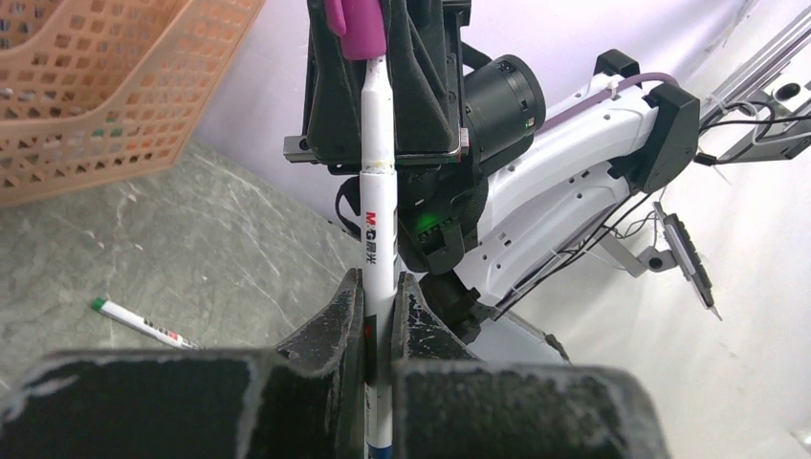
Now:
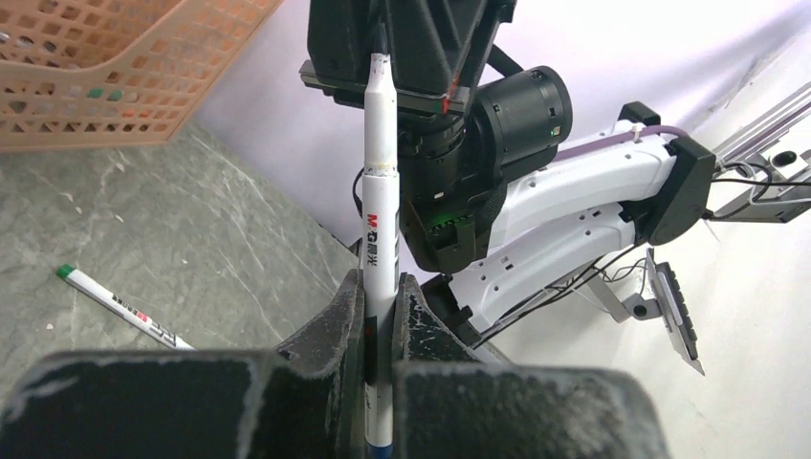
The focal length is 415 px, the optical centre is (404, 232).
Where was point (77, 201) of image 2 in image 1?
[99, 237]
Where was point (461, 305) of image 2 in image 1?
[468, 287]
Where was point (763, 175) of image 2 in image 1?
[766, 112]
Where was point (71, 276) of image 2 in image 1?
[104, 308]
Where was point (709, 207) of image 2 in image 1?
[710, 151]
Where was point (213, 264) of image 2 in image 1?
[231, 276]
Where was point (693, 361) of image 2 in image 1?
[710, 308]
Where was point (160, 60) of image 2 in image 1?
[151, 93]
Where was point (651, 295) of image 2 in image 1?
[666, 247]
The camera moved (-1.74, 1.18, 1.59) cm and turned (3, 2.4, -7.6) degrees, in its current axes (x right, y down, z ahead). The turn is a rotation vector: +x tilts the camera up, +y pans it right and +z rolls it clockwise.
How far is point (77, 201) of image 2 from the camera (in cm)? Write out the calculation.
Match in image 1: (99, 237)
Lens distortion: small
Without the rotation = (99, 237) rotated by (-3, -2.4, 7.6) degrees = (72, 216)
Disparity in y = 216 - 201 = 15 px
Pixels from centre = 216 - 232 = -16 px
Depth = (focal length × move down - pixels from centre × move ahead) / disparity = (415 × 1.18 - (-16) × 1.59) / 15 = (489.7 - (-25.44)) / 15 = 515.14 / 15 = 34.3 cm
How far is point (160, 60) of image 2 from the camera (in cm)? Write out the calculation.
Match in image 1: (151, 93)
Lens distortion: small
Without the rotation = (151, 93) rotated by (-3, -2.4, 7.6) degrees = (151, 80)
Disparity in y = 80 - 60 = 20 px
Pixels from centre = 80 - 232 = -152 px
Depth = (focal length × move down - pixels from centre × move ahead) / disparity = (415 × 1.18 - (-152) × 1.59) / 20 = (489.7 - (-241.68)) / 20 = 731.38 / 20 = 36.6 cm
